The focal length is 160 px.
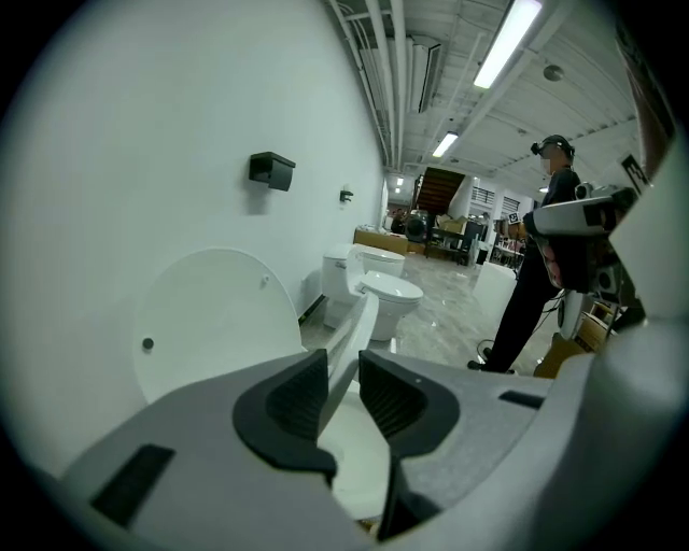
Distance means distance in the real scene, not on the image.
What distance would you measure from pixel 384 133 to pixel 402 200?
3.02 meters

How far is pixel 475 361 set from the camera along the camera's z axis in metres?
1.08

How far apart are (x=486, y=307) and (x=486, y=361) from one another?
107.9 cm

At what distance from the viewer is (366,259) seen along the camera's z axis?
1669 mm

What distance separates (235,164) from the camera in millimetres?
428

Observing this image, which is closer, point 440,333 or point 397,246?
point 440,333

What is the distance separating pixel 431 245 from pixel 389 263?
114.81 inches

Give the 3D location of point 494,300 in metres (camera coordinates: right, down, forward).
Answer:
(1.937, 0.350, 1.654)

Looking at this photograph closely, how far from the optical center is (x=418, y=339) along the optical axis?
1301 mm

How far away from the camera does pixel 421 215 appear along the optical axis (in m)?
4.14

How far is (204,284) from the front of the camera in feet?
0.67

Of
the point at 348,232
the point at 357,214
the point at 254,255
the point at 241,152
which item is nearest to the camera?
the point at 241,152

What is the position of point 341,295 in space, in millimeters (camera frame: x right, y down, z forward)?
(-22, 146, 1086)

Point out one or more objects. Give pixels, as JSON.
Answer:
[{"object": "seat", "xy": [361, 318]}, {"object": "lid", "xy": [210, 324]}]

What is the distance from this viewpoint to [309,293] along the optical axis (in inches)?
49.93

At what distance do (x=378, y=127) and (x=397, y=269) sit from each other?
88.49 inches

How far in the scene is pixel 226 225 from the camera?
0.48 metres

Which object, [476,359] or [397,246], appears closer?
[476,359]
